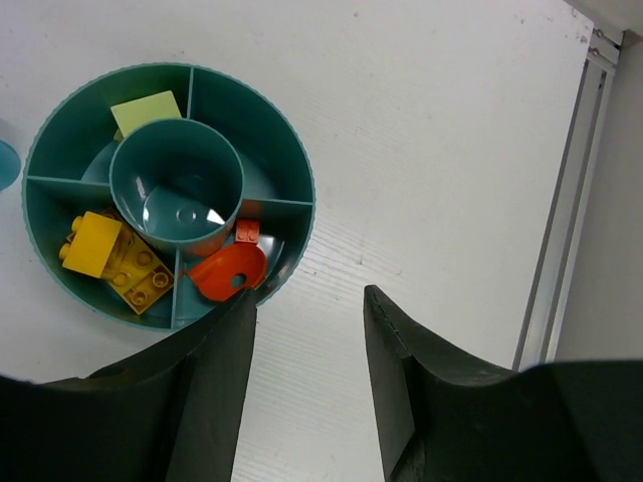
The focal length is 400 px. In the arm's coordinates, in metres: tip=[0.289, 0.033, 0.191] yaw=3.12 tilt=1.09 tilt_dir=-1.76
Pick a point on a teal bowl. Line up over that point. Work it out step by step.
Teal bowl: at (246, 146)
Going straight down, the gripper lands at: (253, 308)
Gap right in the picture: about -0.013 m
Gap up in the picture: about 0.116 m
Picture right, in the arm's axes = (cos(yaw), sin(yaw)) = (cos(3.12), sin(3.12)) = (-1.000, 0.022)
Picture up, in the arm's axes = (-sin(yaw), cos(yaw)) = (-0.022, -1.000)
Move = gap right * picture right + gap up * picture up = -0.013 * (-1.000, 0.022) + 0.116 * (-0.022, -1.000) = (0.010, -0.116) m
Goal = tip + move = (0.289, 0.033) + (0.010, -0.116) = (0.299, -0.083) m
Length of the move = sqrt(0.010^2 + (-0.116)^2) = 0.116 m
Lined up to begin with (within 0.02 m)? 0.116 >= 0.02, so no
